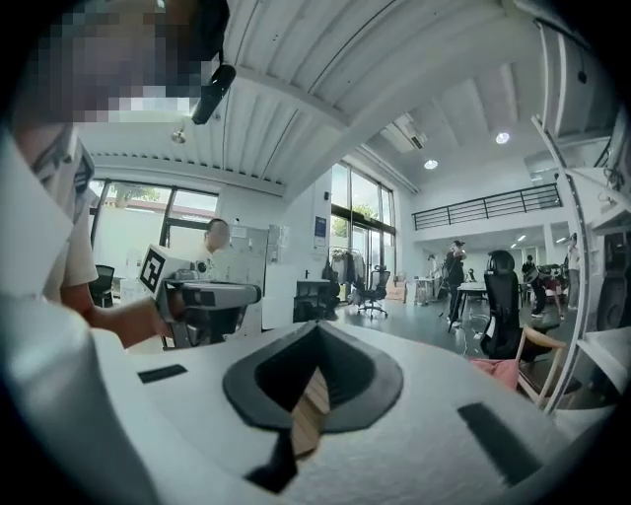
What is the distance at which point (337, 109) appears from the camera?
1.325 meters

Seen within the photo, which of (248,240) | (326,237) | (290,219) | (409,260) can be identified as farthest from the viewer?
(409,260)

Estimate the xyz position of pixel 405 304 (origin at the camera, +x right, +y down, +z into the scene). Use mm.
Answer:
(2516, 1604, 3673)

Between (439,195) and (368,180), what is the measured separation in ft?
10.448

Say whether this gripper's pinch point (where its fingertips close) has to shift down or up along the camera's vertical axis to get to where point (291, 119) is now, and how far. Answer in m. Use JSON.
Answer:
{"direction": "up", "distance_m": 1.606}

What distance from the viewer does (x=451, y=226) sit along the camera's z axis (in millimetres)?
4589

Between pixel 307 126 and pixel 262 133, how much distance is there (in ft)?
2.010

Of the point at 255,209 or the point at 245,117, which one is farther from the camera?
the point at 255,209

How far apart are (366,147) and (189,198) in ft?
16.343

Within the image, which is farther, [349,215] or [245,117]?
[349,215]

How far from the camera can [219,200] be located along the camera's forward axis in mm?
2419

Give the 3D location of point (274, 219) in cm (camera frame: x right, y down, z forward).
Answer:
(-84.6, -56.8, 294.1)

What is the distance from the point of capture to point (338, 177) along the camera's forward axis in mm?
4394

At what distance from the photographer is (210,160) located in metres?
2.070

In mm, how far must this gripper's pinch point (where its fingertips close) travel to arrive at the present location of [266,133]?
2334

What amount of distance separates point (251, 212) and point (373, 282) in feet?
10.790

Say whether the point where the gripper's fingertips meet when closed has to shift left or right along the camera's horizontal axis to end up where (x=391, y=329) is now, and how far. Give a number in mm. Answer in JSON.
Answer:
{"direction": "right", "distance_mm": 1230}

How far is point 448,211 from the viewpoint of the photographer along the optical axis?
15.481ft

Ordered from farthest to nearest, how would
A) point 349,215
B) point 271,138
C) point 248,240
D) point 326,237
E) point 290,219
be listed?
point 349,215, point 326,237, point 290,219, point 248,240, point 271,138

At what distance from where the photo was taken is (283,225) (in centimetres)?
301.8

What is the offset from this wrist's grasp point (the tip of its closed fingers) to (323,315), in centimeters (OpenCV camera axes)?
(16.5, 134.4, 279.8)

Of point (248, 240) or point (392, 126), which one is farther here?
point (392, 126)

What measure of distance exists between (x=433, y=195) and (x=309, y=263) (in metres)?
6.087

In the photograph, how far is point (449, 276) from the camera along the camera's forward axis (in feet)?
7.873

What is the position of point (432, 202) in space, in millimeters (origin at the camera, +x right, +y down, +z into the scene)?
(4952, -1904, 5273)

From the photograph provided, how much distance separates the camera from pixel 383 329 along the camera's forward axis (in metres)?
2.120

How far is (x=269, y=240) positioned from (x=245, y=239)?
16.12 inches
